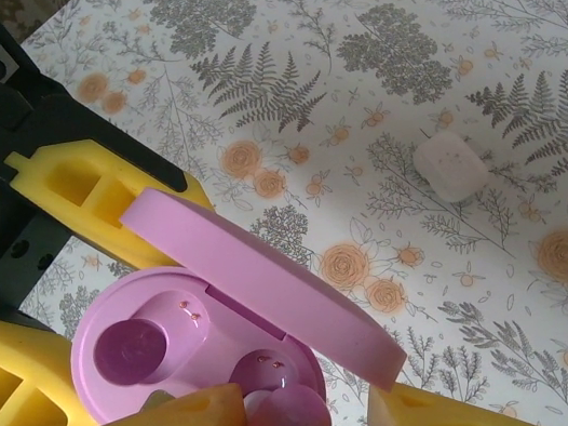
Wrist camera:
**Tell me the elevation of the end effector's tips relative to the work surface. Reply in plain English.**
To bring its tips level with the work surface, the hand must descend 24.7 centimeters.

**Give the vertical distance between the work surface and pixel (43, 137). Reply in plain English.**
Relative to the work surface, the height of pixel (43, 137) is 27.2 centimeters.

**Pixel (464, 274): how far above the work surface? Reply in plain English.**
Measured up from the work surface, pixel (464, 274) is at 0.0 centimeters.

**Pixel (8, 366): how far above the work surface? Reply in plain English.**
Pixel (8, 366) is 26.6 centimeters above the work surface.

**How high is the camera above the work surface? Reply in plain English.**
The camera is 34.5 centimeters above the work surface.

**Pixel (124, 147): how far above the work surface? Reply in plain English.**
Relative to the work surface, the height of pixel (124, 147) is 26.4 centimeters.

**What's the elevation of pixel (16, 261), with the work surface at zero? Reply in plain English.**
Relative to the work surface, the height of pixel (16, 261) is 23.7 centimeters.

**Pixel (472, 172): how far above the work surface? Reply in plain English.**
Relative to the work surface, the height of pixel (472, 172) is 2.1 centimeters.

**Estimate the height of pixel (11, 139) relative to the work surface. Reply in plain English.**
Measured up from the work surface, pixel (11, 139) is at 27.5 centimeters.

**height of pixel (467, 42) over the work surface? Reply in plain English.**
Pixel (467, 42) is 0.0 centimeters above the work surface.

